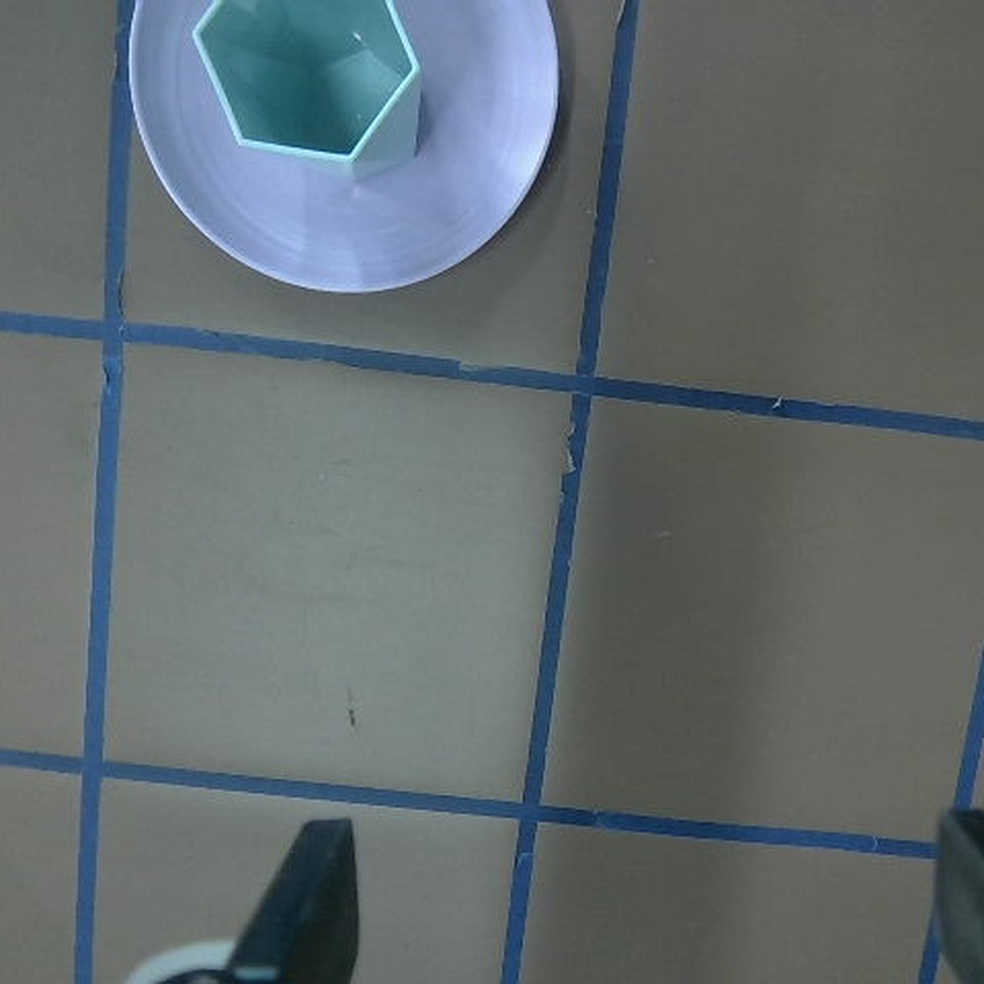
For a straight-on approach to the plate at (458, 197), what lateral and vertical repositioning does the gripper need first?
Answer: left by 6.8 cm, up by 16.9 cm
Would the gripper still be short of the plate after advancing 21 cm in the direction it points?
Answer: yes
